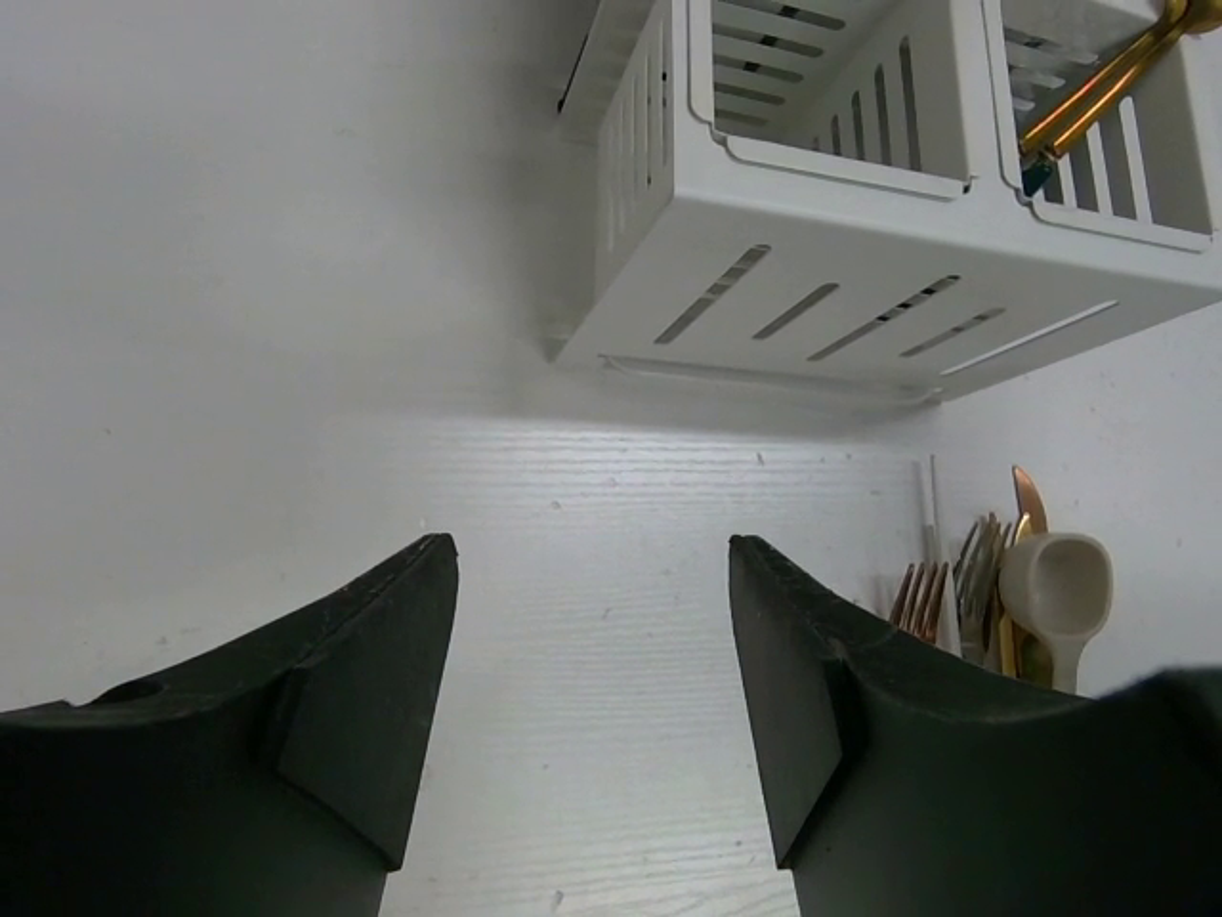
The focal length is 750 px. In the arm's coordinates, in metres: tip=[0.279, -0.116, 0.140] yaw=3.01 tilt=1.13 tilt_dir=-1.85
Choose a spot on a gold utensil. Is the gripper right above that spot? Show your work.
Gold utensil: pixel (1098, 86)
Spot straight below the gripper: (493, 588)
Offset right in the image ≈ 0.182 m
Offset up in the image ≈ 0.163 m
Image right, in the arm's axes = (cos(yaw), sin(yaw)) = (cos(3.01), sin(3.01)) = (-0.991, 0.131)
Image up, in the arm's axes = (-sin(yaw), cos(yaw)) = (-0.131, -0.991)
Move = offset right · image right + offset up · image up = 0.182 · (-0.991, 0.131) + 0.163 · (-0.131, -0.991) = (-0.202, -0.138) m
New position = tip + move = (0.279, -0.116) + (-0.202, -0.138) = (0.077, -0.254) m
Distance to move = √((-0.202)² + (-0.138)²) = 0.245 m
Lined up (within 0.02 m)? 0.245 ≥ 0.02, so no
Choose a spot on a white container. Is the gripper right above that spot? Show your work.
White container: pixel (860, 251)
Spot straight below the gripper: (493, 588)
Offset right in the image ≈ 0.076 m
Offset up in the image ≈ 0.083 m
Image right, in the arm's axes = (cos(yaw), sin(yaw)) = (cos(3.01), sin(3.01)) = (-0.991, 0.131)
Image up, in the arm's axes = (-sin(yaw), cos(yaw)) = (-0.131, -0.991)
Move = offset right · image right + offset up · image up = 0.076 · (-0.991, 0.131) + 0.083 · (-0.131, -0.991) = (-0.086, -0.072) m
New position = tip + move = (0.279, -0.116) + (-0.086, -0.072) = (0.193, -0.188) m
Distance to move = √((-0.086)² + (-0.072)²) = 0.112 m
Lined up (within 0.02 m)? 0.112 ≥ 0.02, so no
